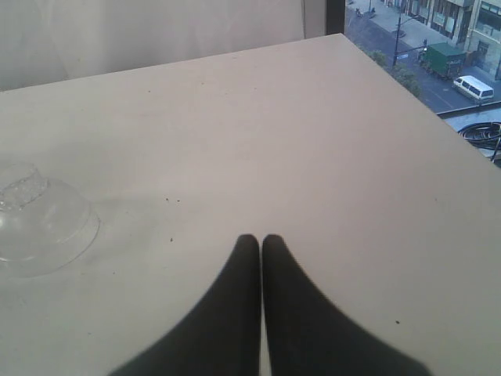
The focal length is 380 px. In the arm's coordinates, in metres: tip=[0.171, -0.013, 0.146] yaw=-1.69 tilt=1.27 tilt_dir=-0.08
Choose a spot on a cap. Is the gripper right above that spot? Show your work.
Cap: at (22, 191)
Where the gripper would land: below the picture
Error right in the picture ≈ -0.211 m
Error up in the picture ≈ 0.186 m
Picture right, in the arm's axes = (cos(yaw), sin(yaw)) = (cos(-1.69), sin(-1.69)) = (-0.119, -0.993)
Picture up, in the arm's axes = (-sin(yaw), cos(yaw)) = (0.993, -0.119)
Move = error right * picture right + error up * picture up = -0.211 * (-0.119, -0.993) + 0.186 * (0.993, -0.119) = (0.210, 0.187) m
New position = tip + move = (0.171, -0.013) + (0.210, 0.187) = (0.381, 0.174) m
Length of the move = sqrt(0.210^2 + 0.187^2) = 0.281 m
Lined up (within 0.02 m)? 0.281 >= 0.02, so no
